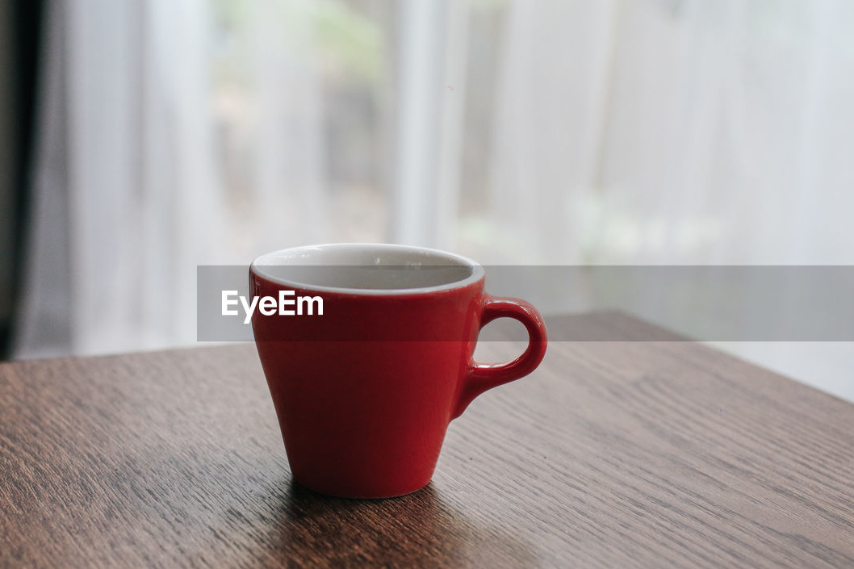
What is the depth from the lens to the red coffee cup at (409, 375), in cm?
40.2
